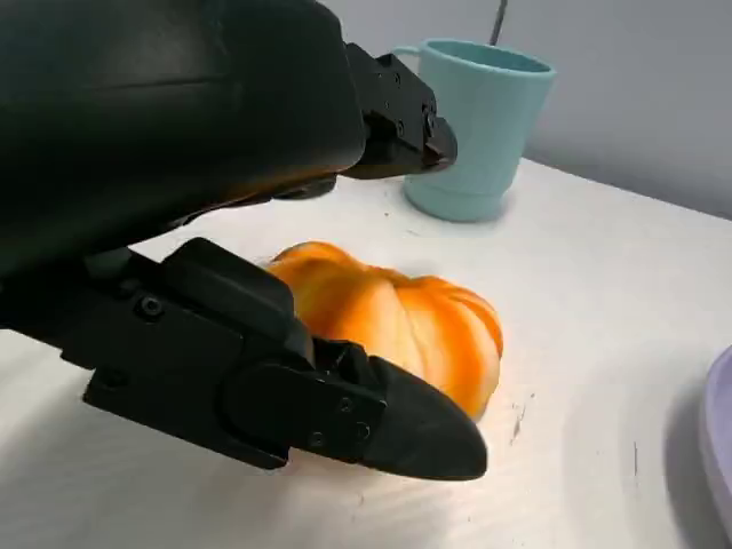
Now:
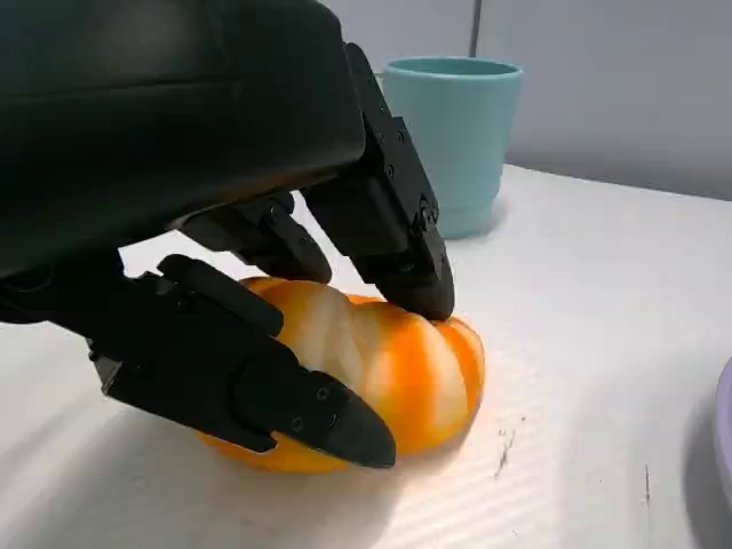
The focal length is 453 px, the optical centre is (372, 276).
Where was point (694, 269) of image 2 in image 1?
[680, 273]
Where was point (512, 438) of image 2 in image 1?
[524, 411]
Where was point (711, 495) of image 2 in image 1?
[688, 470]
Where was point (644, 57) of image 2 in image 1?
[656, 67]
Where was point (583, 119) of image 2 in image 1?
[590, 119]
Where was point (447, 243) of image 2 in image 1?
[459, 226]
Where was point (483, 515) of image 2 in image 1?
[500, 475]
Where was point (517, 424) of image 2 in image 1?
[527, 400]
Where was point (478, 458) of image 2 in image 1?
[495, 427]
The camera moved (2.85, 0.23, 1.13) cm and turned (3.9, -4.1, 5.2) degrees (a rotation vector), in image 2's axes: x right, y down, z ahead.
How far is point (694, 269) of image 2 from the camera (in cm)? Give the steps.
In image 1: (680, 273)
Lens distortion: small
Without the rotation = (680, 273) rotated by (-3.9, 4.1, -5.2) degrees = (730, 274)
Parallax in x = 730 - 694 = 36 px
Pixels from centre = 730 - 372 = 358 px
Depth = (focal length * move right - pixels from centre * move ahead) / parallax = (453 * 2.85 - 358 * 1.13) / 36 = (1291.05 - 404.54) / 36 = 886.51 / 36 = 24.6 cm
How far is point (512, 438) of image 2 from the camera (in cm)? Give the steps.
In image 1: (524, 411)
Lens distortion: small
Without the rotation = (524, 411) rotated by (-3.9, 4.1, -5.2) degrees = (579, 433)
Parallax in x = 579 - 512 = 67 px
Pixels from centre = 579 - 372 = 207 px
Depth = (focal length * move right - pixels from centre * move ahead) / parallax = (453 * 2.85 - 207 * 1.13) / 67 = (1291.05 - 233.91) / 67 = 1057.14 / 67 = 15.8 cm
